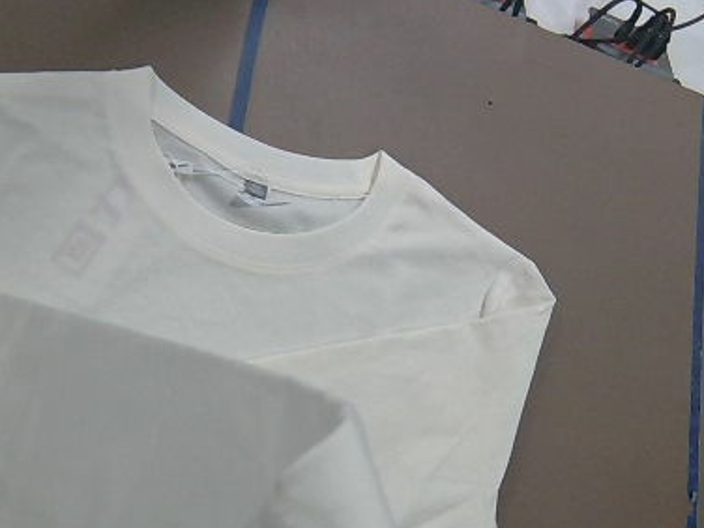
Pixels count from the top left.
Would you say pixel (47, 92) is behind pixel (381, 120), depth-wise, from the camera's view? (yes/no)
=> No
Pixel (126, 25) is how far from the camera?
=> 544 millimeters
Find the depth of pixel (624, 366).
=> 654 millimeters
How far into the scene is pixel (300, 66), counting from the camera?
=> 590 millimeters
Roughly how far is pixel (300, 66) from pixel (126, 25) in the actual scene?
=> 115 millimeters
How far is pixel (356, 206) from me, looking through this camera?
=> 585 millimeters
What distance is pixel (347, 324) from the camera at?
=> 562 millimeters
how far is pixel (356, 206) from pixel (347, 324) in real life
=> 81 millimeters
